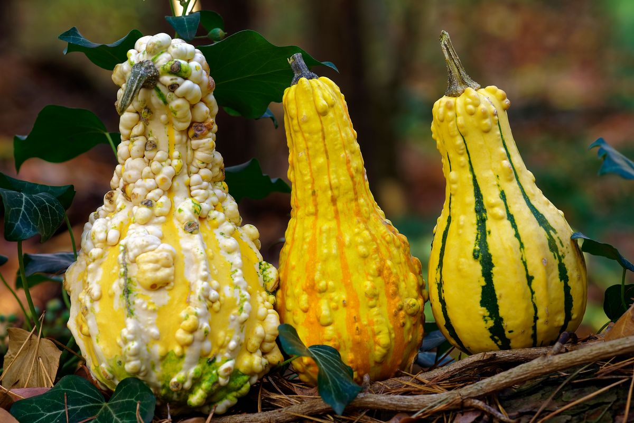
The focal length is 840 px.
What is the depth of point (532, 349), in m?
0.382
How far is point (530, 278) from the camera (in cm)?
37.9
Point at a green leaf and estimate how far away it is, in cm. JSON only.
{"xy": [251, 72], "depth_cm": 43.2}
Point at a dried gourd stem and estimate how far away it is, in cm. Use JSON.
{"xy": [454, 70], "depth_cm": 39.9}
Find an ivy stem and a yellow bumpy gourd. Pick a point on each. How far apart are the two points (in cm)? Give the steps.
Ivy stem: at (26, 286), depth ~ 42.3 cm
Yellow bumpy gourd: at (173, 247), depth ~ 38.2 cm
Offset across the image ~ 8.3 cm
Depth offset = 42.3 - 38.2 = 4.1 cm
Distance = sqrt(offset across the image**2 + depth offset**2) = sqrt(8.3**2 + 4.1**2) = 9.3 cm
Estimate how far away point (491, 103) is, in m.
0.389
